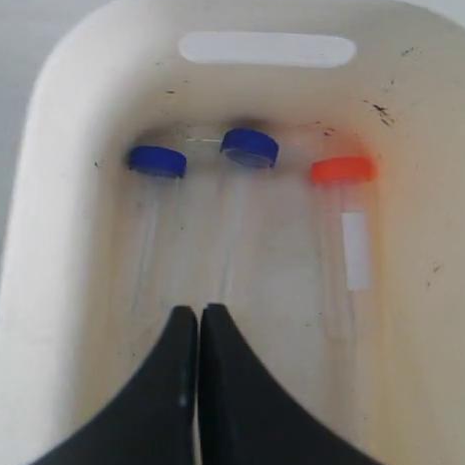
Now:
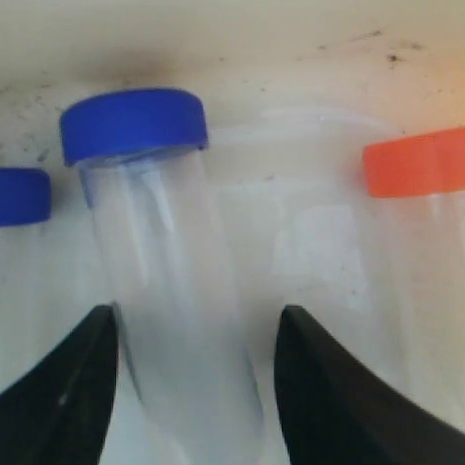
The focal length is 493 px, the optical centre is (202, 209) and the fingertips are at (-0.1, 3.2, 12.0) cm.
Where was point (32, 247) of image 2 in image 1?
[175, 189]
